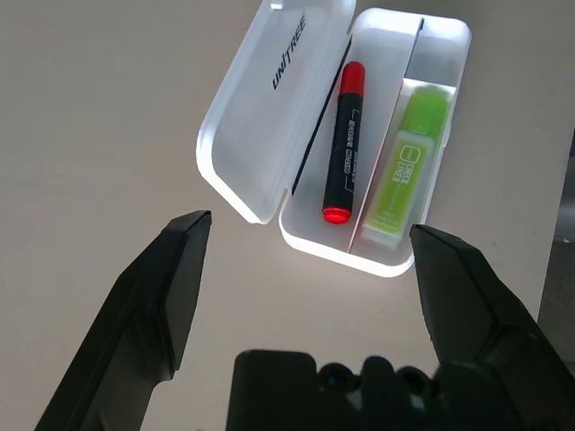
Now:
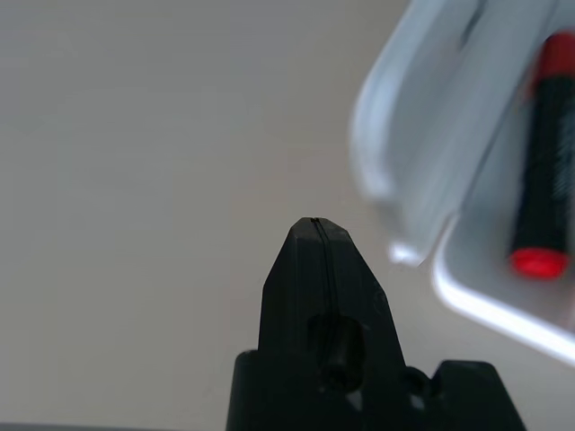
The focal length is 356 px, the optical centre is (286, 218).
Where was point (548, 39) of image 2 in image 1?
[346, 65]
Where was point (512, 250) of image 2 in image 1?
[323, 208]
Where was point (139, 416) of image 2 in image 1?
hidden
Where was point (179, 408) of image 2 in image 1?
hidden
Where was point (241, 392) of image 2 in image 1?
on the gripper
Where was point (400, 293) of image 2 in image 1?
[261, 244]
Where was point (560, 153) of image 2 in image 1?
[348, 145]
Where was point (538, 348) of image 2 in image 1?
[339, 264]
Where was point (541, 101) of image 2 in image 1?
[341, 109]
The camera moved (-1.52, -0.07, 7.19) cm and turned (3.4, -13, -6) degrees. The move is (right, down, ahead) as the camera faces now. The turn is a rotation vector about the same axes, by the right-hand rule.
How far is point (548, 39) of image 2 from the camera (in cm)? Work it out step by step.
Same point in image 1: (346, 65)
Lens distortion: small
With the camera's turn undone = (346, 65) rotated by (-3.4, 13, 6) degrees = (447, 91)
Parallax in x = 447 - 548 = -101 px
Pixels from centre = 447 - 286 = 161 px
Depth = (focal length * move right - pixels from centre * move ahead) / parallax = (356 * (-1.52) - 161 * 7.19) / (-101) = (-541.12 - 1157.59) / (-101) = -1698.71 / (-101) = 16.8 cm
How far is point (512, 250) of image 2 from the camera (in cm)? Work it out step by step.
Same point in image 1: (323, 208)
Lens distortion: small
With the camera's turn undone = (323, 208) rotated by (-3.4, 13, 6) degrees = (408, 238)
Parallax in x = 408 - 512 = -104 px
Pixels from centre = 408 - 286 = 122 px
Depth = (focal length * move right - pixels from centre * move ahead) / parallax = (356 * (-1.52) - 122 * 7.19) / (-104) = (-541.12 - 877.18) / (-104) = -1418.3 / (-104) = 13.6 cm
